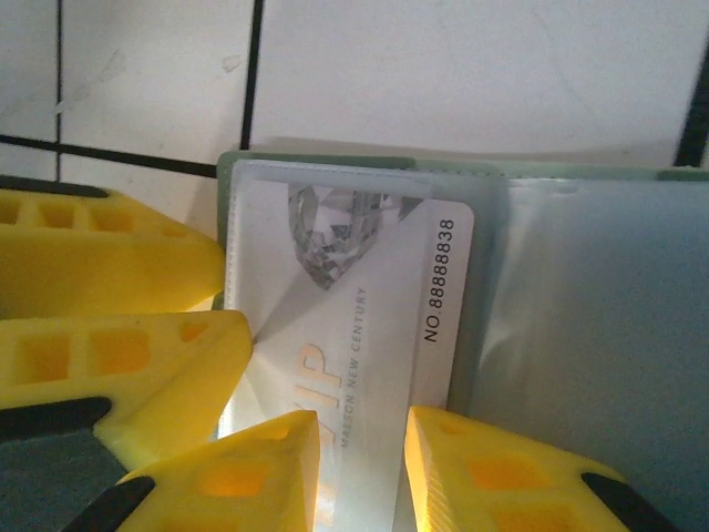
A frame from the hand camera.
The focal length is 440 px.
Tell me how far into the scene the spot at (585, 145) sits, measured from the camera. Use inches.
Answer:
Roughly 3.1 inches
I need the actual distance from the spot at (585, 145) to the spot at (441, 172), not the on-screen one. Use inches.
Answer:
Roughly 1.0 inches
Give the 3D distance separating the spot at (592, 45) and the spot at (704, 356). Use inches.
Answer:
Roughly 2.2 inches
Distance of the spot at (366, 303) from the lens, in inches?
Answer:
Roughly 3.7 inches
